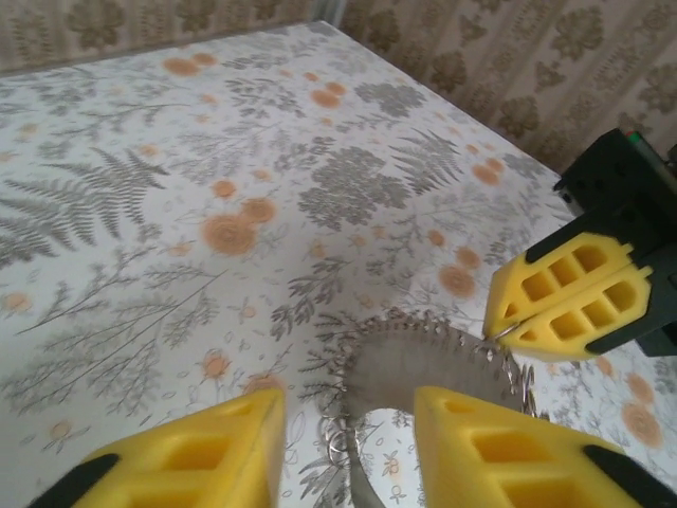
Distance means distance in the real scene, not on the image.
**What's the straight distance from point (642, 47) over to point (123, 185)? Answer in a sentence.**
Point (123, 185) lies at a distance from point (642, 47) of about 25.9 inches.

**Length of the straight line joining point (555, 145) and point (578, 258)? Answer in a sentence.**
The distance separating point (555, 145) and point (578, 258) is roughly 22.6 inches.

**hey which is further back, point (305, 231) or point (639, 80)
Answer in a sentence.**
Of point (305, 231) and point (639, 80), the one with the larger depth is point (639, 80).

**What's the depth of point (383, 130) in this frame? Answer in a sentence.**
Measured from the camera, point (383, 130) is 21.6 inches away.

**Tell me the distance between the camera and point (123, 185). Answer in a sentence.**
Point (123, 185) appears at a camera distance of 13.8 inches.

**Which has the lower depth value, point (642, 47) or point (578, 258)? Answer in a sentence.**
When point (642, 47) and point (578, 258) are compared by distance to the camera, the closer is point (578, 258).

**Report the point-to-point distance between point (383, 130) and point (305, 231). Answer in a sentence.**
The distance separating point (383, 130) and point (305, 231) is roughly 9.2 inches.

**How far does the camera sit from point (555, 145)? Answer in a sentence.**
Point (555, 145) has a depth from the camera of 26.1 inches.

